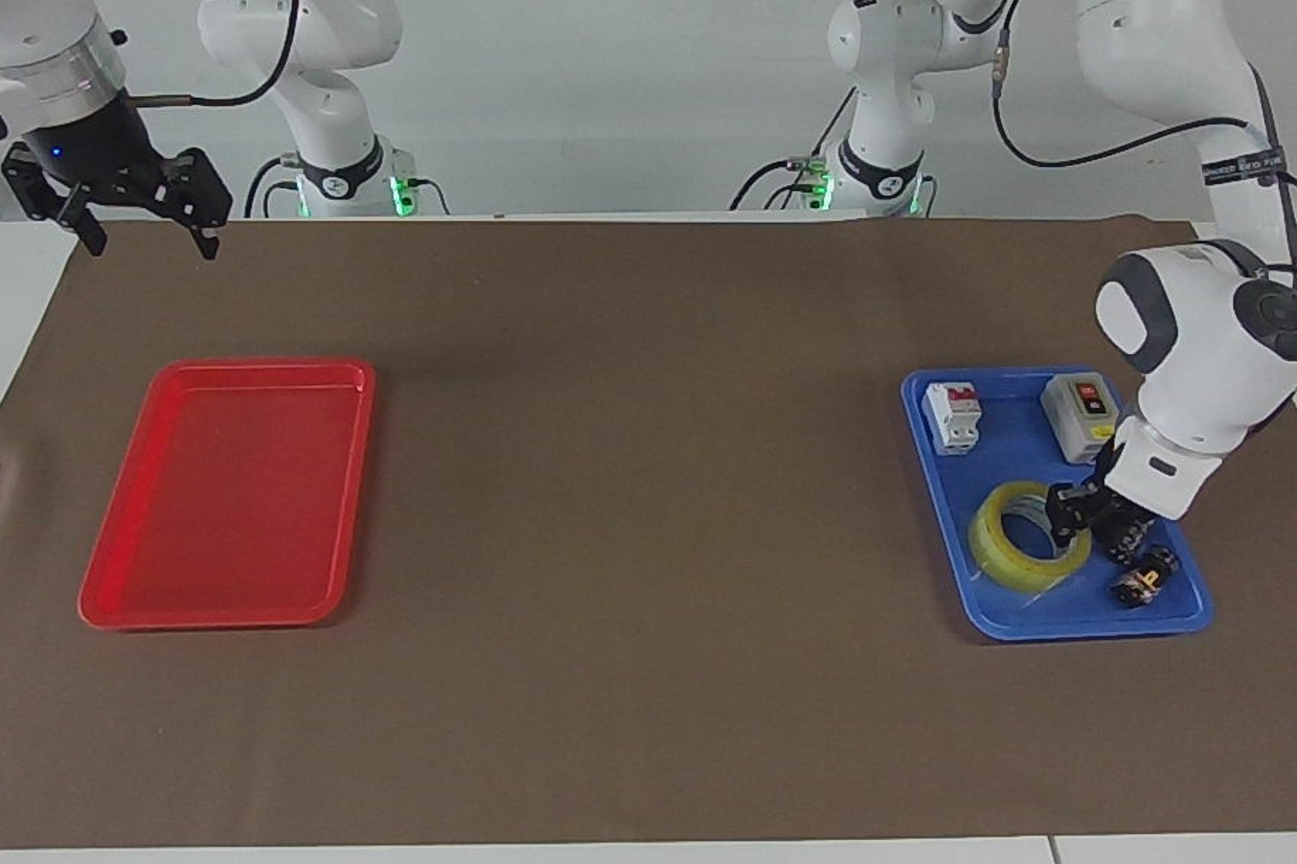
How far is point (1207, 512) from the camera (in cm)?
98.7
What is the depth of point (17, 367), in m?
1.078
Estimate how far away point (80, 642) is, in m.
0.878
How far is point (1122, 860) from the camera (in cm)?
78.5
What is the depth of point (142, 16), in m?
1.615
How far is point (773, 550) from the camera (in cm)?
95.3
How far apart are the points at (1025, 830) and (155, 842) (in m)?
0.785
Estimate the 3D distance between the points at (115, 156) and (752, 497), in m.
0.696
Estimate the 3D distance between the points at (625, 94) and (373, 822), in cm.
145.0
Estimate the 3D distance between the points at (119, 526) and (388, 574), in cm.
29.4
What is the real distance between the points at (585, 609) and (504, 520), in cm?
13.8
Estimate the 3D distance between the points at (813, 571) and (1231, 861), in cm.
44.1
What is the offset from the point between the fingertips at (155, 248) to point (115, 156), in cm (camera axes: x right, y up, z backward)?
3.8, 4.4, 12.2
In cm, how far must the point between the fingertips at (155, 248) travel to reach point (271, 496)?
34.8
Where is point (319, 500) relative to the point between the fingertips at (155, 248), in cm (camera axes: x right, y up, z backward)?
4.9, -24.2, -25.4
